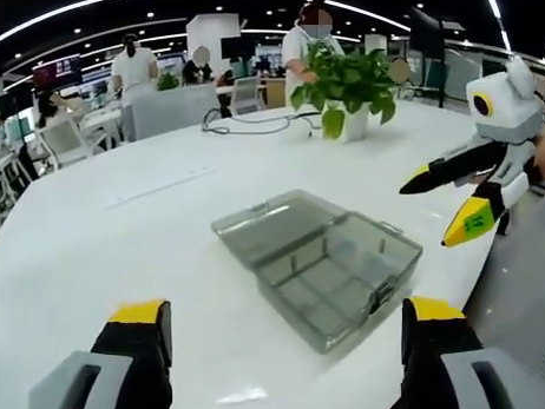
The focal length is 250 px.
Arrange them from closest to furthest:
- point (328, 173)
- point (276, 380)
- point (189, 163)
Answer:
point (276, 380) < point (328, 173) < point (189, 163)

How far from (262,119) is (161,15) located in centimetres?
540.3

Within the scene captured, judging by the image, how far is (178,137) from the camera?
93.4cm

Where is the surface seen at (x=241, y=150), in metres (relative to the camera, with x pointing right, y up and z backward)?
(-0.092, 0.158, -0.710)

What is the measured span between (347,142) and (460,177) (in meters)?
0.529

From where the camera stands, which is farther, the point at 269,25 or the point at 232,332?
the point at 269,25

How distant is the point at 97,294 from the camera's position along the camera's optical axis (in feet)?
0.866

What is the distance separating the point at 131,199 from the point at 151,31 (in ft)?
21.195

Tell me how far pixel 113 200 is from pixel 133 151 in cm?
43.6

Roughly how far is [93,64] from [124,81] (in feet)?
14.784

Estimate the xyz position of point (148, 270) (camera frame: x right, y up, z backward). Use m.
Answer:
(-0.173, -0.093, -0.307)

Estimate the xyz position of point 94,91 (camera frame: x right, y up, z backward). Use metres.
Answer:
(-4.378, 2.669, -4.441)

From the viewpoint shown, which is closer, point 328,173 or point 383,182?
point 383,182

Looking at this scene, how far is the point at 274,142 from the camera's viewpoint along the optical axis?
760 mm

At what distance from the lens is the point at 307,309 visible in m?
0.246

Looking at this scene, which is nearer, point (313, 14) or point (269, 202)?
point (269, 202)

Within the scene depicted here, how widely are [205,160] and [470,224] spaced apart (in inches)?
24.54

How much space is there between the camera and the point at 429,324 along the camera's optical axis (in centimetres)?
7.4

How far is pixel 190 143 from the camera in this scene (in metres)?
0.834

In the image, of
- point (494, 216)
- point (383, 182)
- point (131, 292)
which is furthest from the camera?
point (383, 182)

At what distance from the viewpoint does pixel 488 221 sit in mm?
140

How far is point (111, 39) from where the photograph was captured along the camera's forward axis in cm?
402.8

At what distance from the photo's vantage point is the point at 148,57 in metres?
1.821
